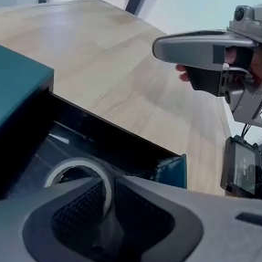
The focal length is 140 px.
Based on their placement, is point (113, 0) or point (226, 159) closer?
point (226, 159)

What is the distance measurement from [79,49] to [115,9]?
0.516 meters

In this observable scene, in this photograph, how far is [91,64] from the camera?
230 mm

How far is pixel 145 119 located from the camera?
22.0 cm

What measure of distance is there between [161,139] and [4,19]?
0.452 m

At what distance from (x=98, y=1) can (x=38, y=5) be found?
1.263 feet

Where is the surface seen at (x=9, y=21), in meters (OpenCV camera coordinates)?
(-0.286, -0.257, 0.188)

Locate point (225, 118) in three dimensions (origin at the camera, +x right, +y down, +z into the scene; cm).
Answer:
(27.1, -3.0, 36.5)

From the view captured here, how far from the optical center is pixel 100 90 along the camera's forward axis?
8.17 inches

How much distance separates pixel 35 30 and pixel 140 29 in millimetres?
401

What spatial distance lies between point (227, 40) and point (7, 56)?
0.209 metres

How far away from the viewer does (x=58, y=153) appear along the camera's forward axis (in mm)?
139

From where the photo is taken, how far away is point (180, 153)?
21.8 cm

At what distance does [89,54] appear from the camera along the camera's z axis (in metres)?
0.243

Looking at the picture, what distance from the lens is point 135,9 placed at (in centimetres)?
73.1

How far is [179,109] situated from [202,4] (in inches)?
38.38

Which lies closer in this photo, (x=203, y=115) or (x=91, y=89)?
(x=91, y=89)

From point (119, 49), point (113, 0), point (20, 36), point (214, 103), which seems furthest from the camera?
point (113, 0)

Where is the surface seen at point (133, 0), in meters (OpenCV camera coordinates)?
(0.042, -0.870, 0.688)

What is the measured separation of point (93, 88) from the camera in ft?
0.667

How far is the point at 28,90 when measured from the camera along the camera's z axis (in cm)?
8.1

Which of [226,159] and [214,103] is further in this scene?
[214,103]

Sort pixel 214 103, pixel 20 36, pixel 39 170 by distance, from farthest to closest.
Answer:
pixel 214 103
pixel 20 36
pixel 39 170
